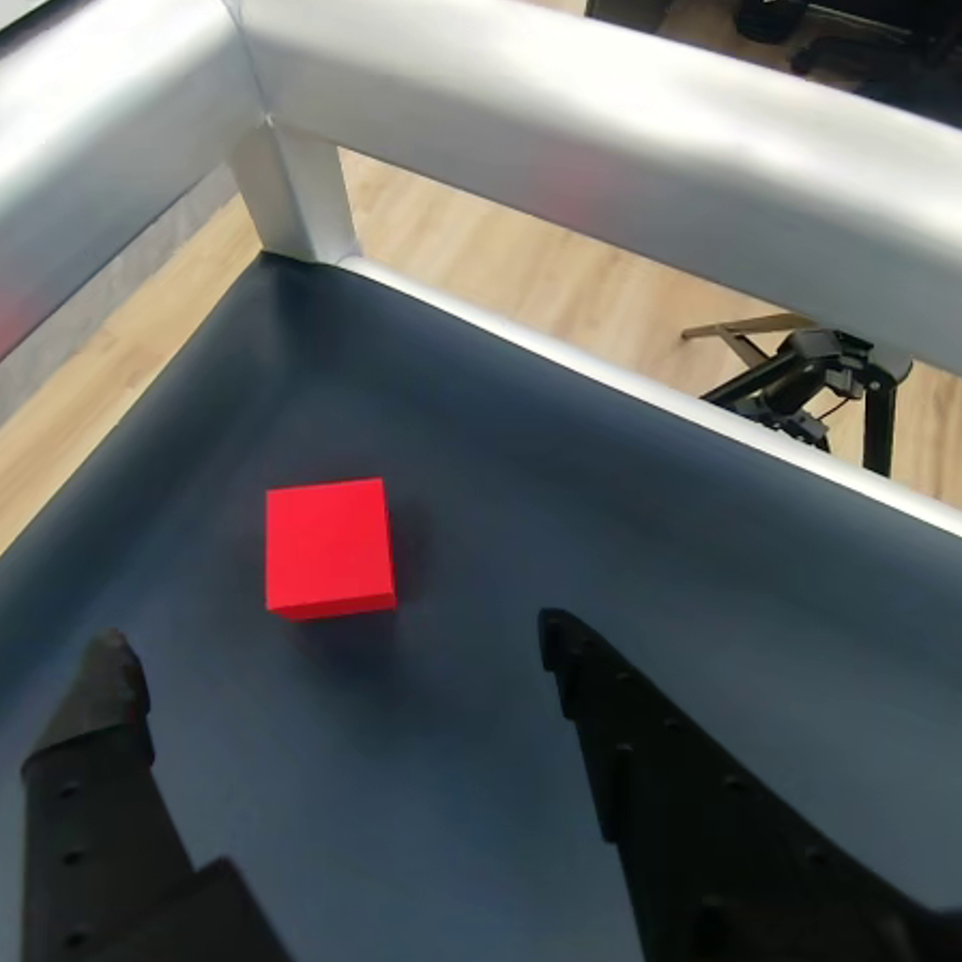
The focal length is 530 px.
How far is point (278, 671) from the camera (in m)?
0.144
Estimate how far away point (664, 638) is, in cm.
14.7
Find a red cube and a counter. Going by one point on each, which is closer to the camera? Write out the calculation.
Red cube: pixel (331, 548), depth ≈ 12.9 cm
Counter: pixel (675, 565), depth ≈ 15.5 cm
Compare the depths: 12.9 < 15.5
Closer to the camera: red cube
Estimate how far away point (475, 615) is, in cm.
15.0
